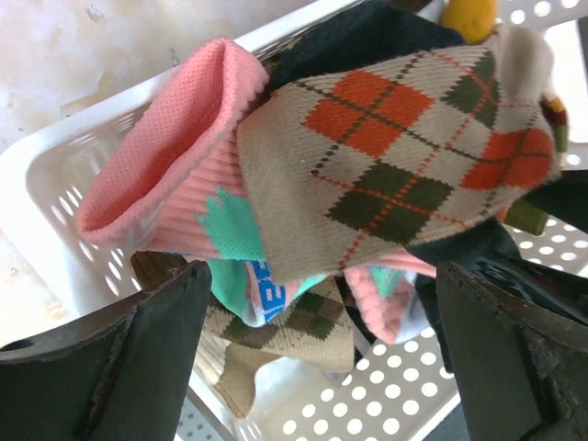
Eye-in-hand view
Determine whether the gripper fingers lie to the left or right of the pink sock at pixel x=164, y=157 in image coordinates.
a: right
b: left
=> a
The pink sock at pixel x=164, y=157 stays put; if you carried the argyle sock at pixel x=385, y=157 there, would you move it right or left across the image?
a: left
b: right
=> a
